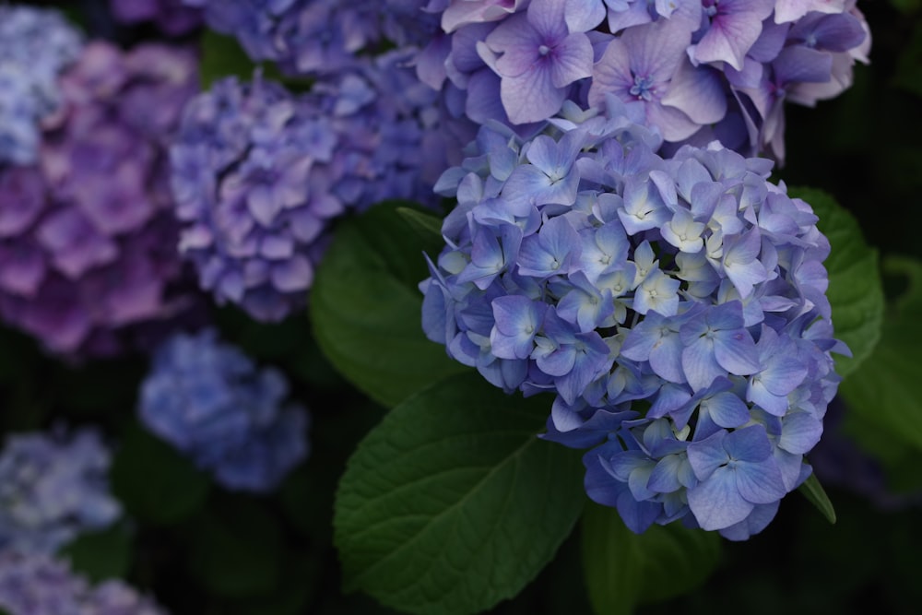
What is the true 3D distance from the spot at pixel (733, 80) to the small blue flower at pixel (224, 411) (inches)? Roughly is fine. Looks like 14 inches.
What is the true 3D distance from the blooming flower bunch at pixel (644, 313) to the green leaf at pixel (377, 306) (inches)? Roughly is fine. Looks like 7 inches.
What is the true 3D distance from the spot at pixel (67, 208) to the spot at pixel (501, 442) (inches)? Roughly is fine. Looks like 12 inches.
